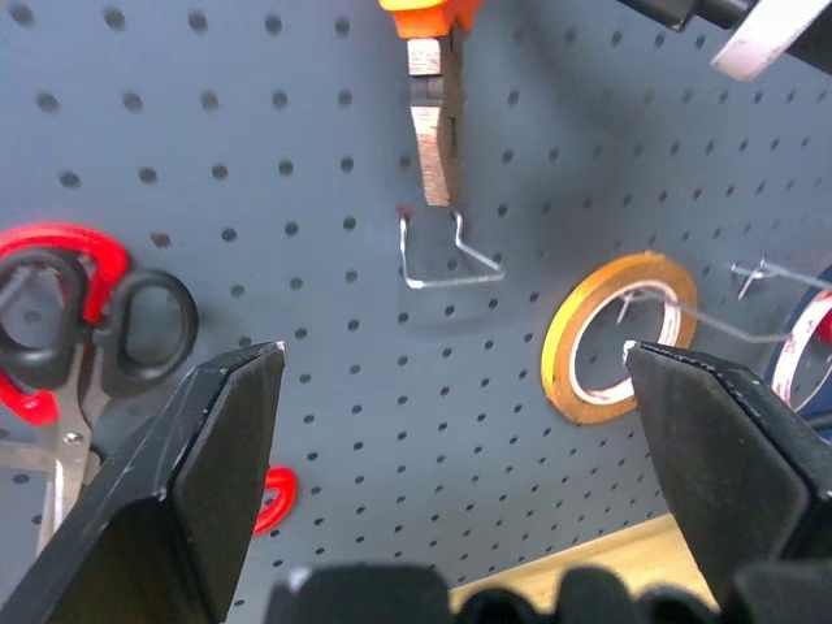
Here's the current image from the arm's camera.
Sweeping a sheet leftward across the whole view, which ends up covered last: the handle or the tape?
The handle.

If the picture were rotated 90 degrees to the right, would the scissors sit above or below the tape?
Above.

After a pan to centre the scissors that stops halfway, on which side of centre does the scissors remain, left or right?
Left.

For someone standing in front of the camera and facing it, is the handle to their left or right?
Right.

